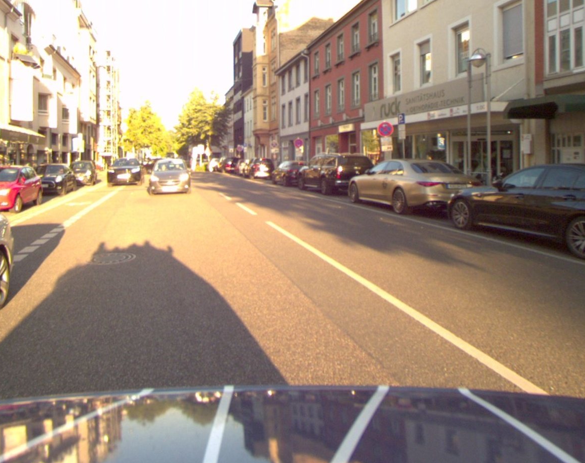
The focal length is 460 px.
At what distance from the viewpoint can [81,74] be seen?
1694 inches

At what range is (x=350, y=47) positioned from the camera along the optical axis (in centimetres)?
2616

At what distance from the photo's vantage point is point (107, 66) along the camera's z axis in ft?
187

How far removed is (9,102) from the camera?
24.1 meters

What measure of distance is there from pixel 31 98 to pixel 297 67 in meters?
20.9

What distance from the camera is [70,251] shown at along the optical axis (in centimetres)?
802

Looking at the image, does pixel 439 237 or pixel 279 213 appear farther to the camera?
pixel 279 213

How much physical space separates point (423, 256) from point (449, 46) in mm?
12806

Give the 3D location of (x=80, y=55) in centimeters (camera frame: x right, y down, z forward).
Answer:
(-2278, -1864, 4420)

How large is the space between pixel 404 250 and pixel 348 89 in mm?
20512

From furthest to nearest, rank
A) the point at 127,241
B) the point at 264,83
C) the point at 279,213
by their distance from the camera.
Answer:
1. the point at 264,83
2. the point at 279,213
3. the point at 127,241

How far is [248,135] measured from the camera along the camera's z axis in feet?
197

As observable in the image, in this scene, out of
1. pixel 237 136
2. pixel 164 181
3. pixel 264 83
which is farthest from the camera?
pixel 237 136

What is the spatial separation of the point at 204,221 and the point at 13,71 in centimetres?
2128

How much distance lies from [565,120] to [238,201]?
998cm

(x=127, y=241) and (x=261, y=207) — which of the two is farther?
(x=261, y=207)

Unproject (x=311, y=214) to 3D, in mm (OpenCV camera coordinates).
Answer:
(435, -493, 12884)

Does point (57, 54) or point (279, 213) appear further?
point (57, 54)

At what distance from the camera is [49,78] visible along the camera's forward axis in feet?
101

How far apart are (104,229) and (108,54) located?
55815 millimetres

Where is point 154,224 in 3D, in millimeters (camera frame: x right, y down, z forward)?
(-3411, -164, 10935)

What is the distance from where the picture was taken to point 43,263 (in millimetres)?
7174

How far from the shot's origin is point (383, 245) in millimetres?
8719
